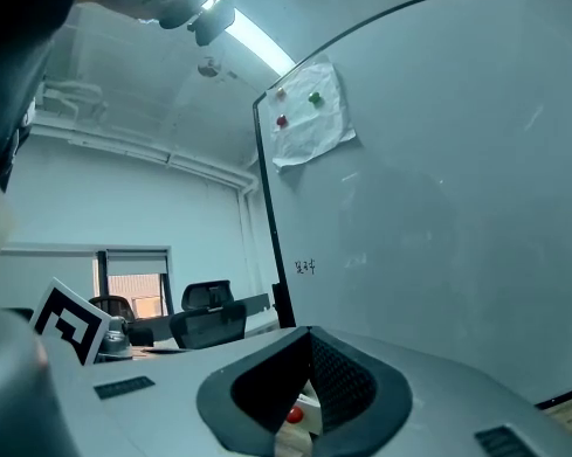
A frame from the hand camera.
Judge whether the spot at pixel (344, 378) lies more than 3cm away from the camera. Yes
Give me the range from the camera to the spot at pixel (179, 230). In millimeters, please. 2130mm
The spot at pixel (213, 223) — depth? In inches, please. 97.7in
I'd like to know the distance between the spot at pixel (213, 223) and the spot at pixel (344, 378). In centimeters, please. 264.4cm
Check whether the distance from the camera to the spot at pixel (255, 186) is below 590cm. Yes
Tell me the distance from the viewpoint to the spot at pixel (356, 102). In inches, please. 11.4in
